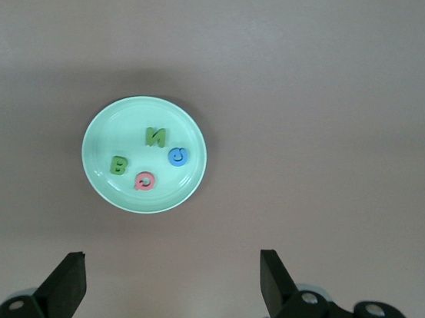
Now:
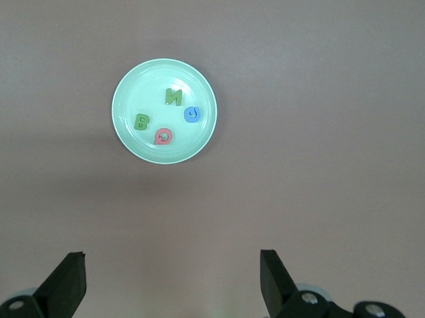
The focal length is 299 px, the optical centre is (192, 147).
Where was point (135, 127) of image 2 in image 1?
[111, 172]
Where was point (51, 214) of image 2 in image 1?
[22, 264]
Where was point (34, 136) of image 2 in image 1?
out of view
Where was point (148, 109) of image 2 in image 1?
[126, 150]
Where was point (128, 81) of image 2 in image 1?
[100, 122]
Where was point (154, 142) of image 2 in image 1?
[135, 187]
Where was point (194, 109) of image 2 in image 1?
[180, 150]
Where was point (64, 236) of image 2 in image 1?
[39, 286]
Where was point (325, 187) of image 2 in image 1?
[327, 228]
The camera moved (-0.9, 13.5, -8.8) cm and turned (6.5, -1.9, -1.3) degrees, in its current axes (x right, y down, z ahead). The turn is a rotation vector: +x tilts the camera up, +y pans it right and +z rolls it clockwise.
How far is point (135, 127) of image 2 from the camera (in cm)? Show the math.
In image 1: (111, 172)
Lens distortion: small
With the camera's turn undone = (111, 172) rotated by (-6.5, 1.9, 1.3) degrees = (119, 205)
Shift in y = 205 − 127 = 78 px
Pixels from centre = 205 − 147 = 58 px
Depth = (focal length × move down − pixels from centre × move ahead) / shift = (299 × 13.5 − 58 × (-8.8)) / 78 = (4036.5 − (-510.4)) / 78 = 4546.9 / 78 = 58.3 cm
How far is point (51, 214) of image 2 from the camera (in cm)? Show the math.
In image 1: (22, 264)
Lens distortion: small
With the camera's turn undone = (22, 264) rotated by (-6.5, 1.9, 1.3) degrees = (23, 298)
Shift in y = 298 − 214 = 84 px
Pixels from centre = 298 − 147 = 151 px
Depth = (focal length × move down − pixels from centre × move ahead) / shift = (299 × 13.5 − 151 × (-8.8)) / 84 = (4036.5 − (-1328.8)) / 84 = 5365.3 / 84 = 63.9 cm
